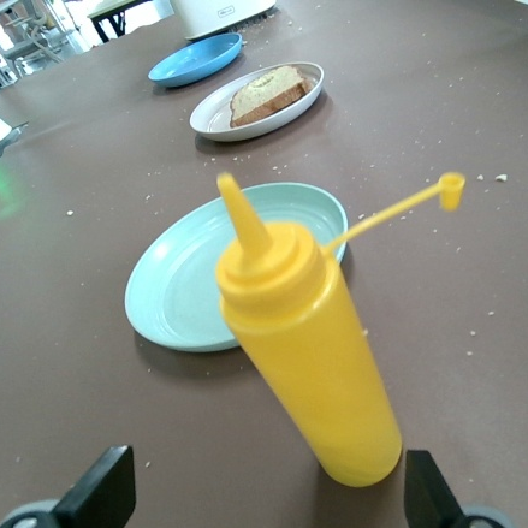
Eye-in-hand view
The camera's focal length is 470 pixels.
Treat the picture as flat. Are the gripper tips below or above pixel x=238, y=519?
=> Above.
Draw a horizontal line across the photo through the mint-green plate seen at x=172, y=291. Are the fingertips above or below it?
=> Below.
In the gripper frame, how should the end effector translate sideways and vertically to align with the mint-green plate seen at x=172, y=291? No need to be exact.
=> Left by 10 cm, up by 3 cm.
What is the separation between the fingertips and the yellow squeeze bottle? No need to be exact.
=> 6 cm.
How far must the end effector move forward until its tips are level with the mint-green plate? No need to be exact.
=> 26 cm.
